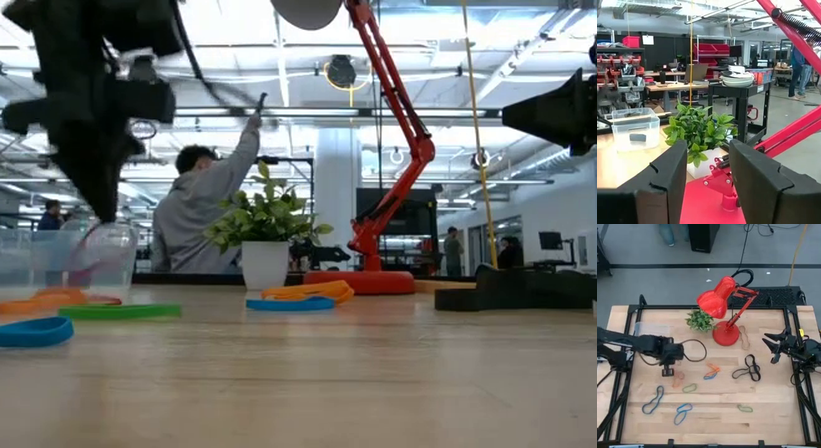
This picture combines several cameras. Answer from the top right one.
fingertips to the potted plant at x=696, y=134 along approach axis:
26 centimeters
